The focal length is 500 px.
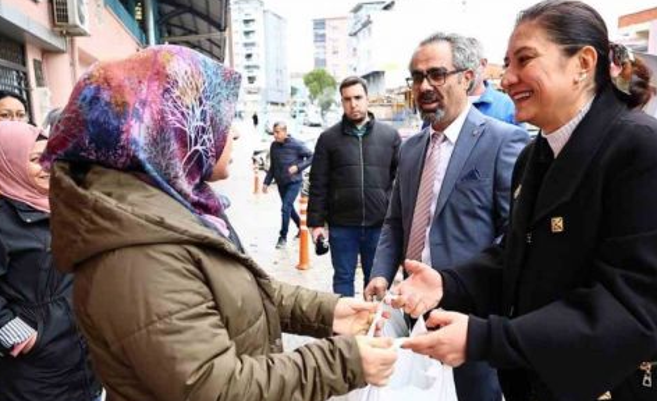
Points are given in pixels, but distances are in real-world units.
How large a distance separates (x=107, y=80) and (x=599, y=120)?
125 centimetres

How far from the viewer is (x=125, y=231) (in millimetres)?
1096

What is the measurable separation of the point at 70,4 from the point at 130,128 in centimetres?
872

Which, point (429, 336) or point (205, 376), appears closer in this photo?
point (205, 376)

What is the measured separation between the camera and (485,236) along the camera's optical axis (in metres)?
2.31

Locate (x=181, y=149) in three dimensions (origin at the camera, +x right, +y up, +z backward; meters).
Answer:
(-0.36, 0.13, -1.26)

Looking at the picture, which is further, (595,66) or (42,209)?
(42,209)

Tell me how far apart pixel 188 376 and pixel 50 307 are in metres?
1.30

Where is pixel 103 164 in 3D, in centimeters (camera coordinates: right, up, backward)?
(-53, 9, -123)

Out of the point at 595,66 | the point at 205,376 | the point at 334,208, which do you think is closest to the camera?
the point at 205,376

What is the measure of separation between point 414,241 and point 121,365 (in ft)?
5.29

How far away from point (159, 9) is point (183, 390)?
25723 millimetres

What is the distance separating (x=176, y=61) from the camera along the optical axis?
4.03ft

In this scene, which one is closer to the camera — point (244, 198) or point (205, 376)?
point (205, 376)

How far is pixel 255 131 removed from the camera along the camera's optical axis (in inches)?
1316

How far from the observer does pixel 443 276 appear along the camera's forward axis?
1.83m

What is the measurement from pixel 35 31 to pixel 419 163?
24.1 ft

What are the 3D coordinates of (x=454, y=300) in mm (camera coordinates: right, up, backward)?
(458, -358, -1788)

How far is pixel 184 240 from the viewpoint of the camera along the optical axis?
113 centimetres

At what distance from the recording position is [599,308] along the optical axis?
118 centimetres

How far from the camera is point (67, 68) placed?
9.55m

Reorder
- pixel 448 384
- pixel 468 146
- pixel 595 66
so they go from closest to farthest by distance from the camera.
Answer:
1. pixel 595 66
2. pixel 448 384
3. pixel 468 146

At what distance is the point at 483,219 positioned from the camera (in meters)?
2.31
